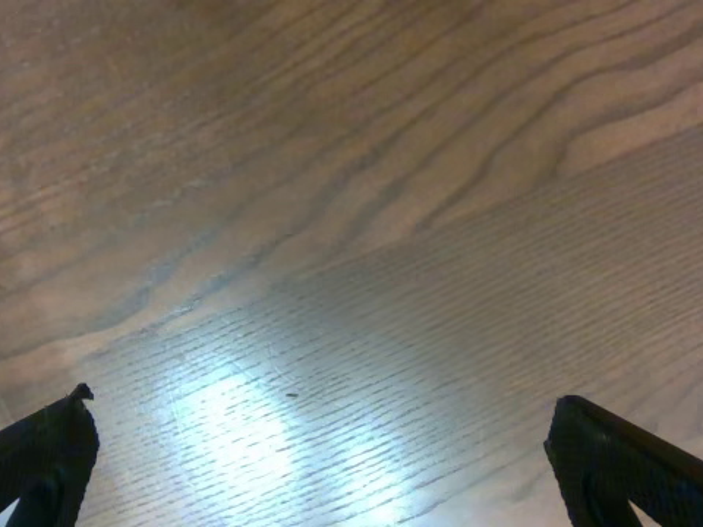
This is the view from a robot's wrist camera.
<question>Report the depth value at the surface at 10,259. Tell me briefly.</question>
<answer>22.5 centimeters, roughly.</answer>
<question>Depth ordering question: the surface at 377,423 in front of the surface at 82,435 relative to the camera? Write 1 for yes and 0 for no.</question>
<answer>0</answer>
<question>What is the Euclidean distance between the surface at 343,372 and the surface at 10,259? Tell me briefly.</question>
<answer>Around 18.0 centimeters.</answer>
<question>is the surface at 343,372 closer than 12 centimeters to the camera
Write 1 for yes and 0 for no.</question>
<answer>0</answer>
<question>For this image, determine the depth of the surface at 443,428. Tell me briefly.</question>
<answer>27.5 centimeters from the camera.</answer>
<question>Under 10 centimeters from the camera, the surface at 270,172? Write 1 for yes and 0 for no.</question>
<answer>0</answer>
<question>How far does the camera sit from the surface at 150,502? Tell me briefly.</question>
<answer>26.6 centimeters or so.</answer>
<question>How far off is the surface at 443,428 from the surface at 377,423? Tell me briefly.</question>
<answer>Around 3.8 centimeters.</answer>
